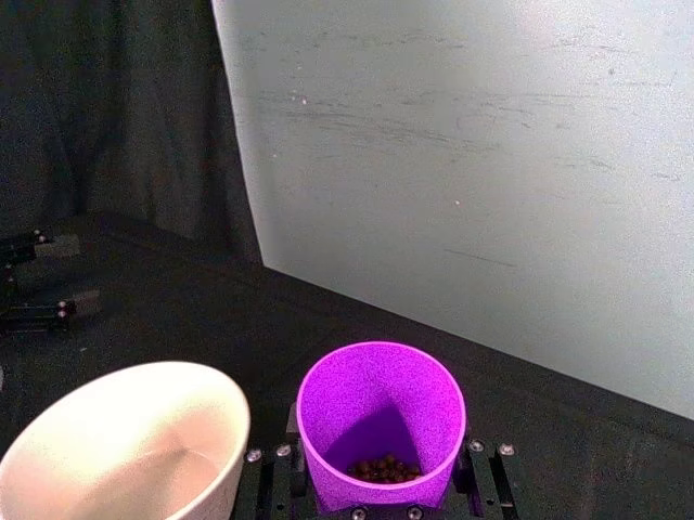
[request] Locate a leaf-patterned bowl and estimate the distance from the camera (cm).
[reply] I can't answer that: there isn't a leaf-patterned bowl in the photo.
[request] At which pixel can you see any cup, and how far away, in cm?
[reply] (381, 417), 16.8 cm
